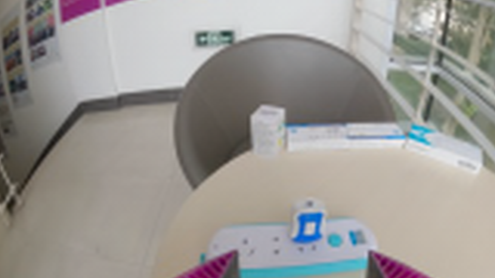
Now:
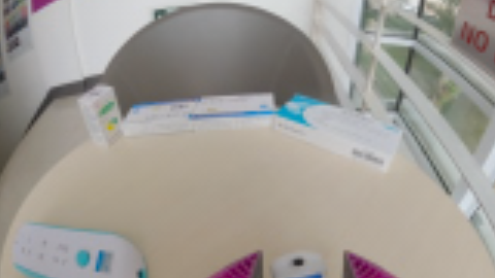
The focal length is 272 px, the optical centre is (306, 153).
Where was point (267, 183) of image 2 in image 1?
[418, 182]
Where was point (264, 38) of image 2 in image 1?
[333, 70]
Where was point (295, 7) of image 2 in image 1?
[334, 35]
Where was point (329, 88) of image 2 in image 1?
[392, 115]
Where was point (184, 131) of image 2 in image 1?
[343, 148]
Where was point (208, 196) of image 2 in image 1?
[388, 190]
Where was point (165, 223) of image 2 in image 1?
[368, 209]
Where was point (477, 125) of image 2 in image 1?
out of view
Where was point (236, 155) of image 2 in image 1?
[391, 165]
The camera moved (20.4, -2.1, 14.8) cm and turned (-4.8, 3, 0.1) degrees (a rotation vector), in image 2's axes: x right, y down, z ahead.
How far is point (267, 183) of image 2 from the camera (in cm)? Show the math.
Match in image 1: (418, 182)
Lens distortion: too large to triangulate
Estimated depth ≈ 28.1 cm
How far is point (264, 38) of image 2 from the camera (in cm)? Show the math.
Match in image 1: (333, 70)
Lens distortion: too large to triangulate
Estimated depth ≈ 88.8 cm
